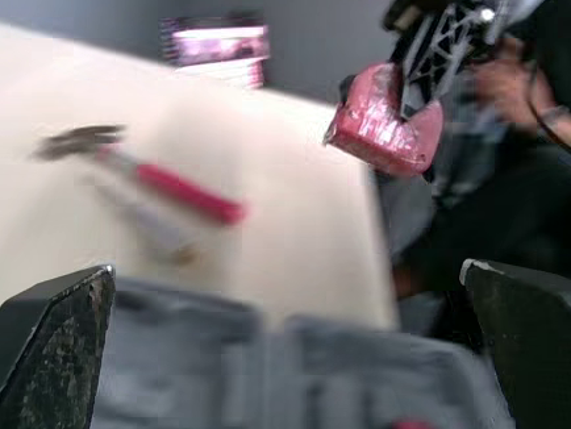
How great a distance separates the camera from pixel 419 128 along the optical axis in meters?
0.277

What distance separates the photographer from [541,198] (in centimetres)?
95.5

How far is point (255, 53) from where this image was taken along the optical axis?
3.364ft

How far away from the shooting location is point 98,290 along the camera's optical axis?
92 mm

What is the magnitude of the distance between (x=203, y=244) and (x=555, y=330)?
0.991 feet

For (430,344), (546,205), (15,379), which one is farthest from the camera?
(546,205)

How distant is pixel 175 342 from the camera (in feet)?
0.869

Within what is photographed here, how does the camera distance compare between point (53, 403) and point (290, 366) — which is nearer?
point (53, 403)

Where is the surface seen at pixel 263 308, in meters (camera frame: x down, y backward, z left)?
(0.058, -0.318, 0.013)

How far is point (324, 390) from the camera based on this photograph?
0.857ft

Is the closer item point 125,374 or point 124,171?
point 125,374

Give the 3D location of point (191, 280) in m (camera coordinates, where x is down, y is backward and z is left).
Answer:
(0.042, -0.324, 0.059)

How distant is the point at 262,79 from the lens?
3.426 feet

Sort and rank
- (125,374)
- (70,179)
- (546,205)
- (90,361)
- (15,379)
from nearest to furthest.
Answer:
(15,379)
(90,361)
(125,374)
(70,179)
(546,205)

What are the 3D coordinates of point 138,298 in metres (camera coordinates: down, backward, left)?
(0.047, -0.285, 0.082)

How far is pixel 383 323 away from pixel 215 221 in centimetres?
14.5

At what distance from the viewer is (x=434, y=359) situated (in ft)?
0.968

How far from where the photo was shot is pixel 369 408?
264 millimetres

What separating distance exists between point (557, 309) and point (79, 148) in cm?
42.1

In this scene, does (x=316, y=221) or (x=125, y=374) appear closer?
(x=125, y=374)

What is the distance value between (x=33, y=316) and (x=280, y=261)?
30.2 centimetres

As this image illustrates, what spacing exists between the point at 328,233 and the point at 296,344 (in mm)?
145
